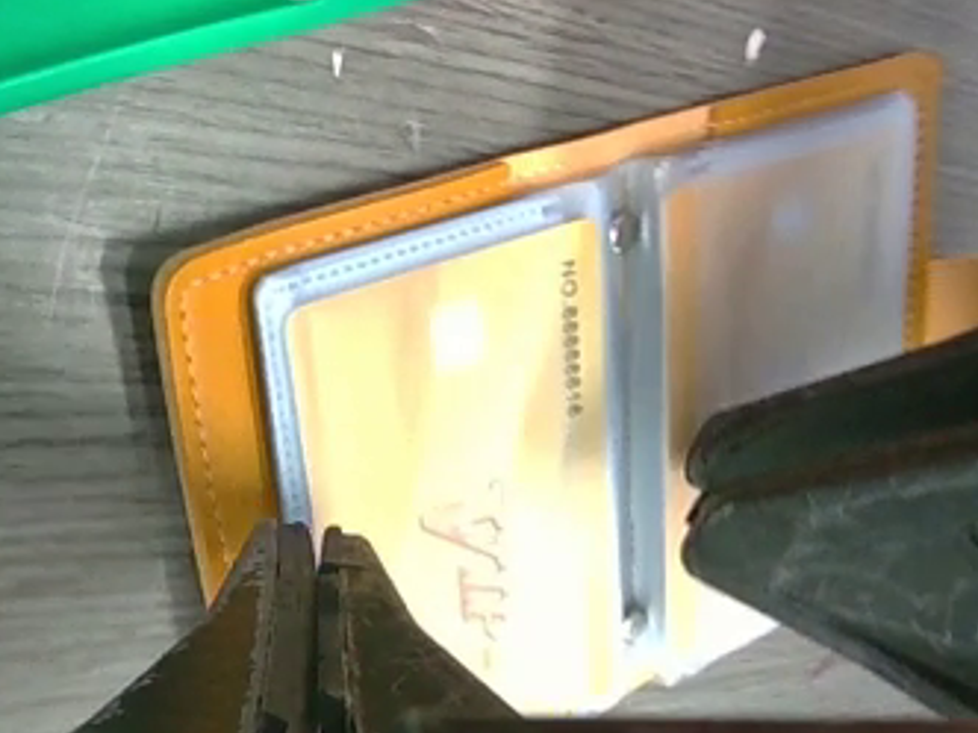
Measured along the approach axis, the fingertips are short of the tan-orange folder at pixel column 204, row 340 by 1.9 centimetres.
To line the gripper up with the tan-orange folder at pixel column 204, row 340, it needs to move 1.3 centimetres left.
